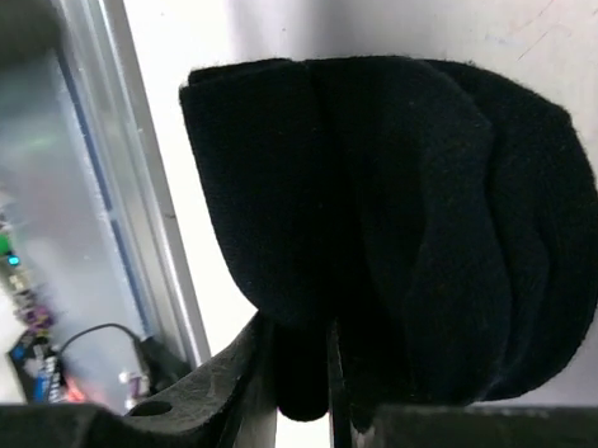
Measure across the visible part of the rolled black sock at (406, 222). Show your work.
True size ≈ 8.3 cm
Endpoints: (226, 261), (595, 182)
Size in the image = √((595 - 226)² + (261 - 182)²) = 377 px
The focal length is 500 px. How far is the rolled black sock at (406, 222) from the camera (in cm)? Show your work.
Distance from the camera = focal length × true size / size in the image = 500 × 8.3 / 377 = 11.0 cm
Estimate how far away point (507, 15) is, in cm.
9.0
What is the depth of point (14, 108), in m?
0.39
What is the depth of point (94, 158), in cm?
27.8
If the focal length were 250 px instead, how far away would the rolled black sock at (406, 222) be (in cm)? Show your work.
Distance from the camera = focal length × true size / size in the image = 250 × 8.3 / 377 = 5.5 cm
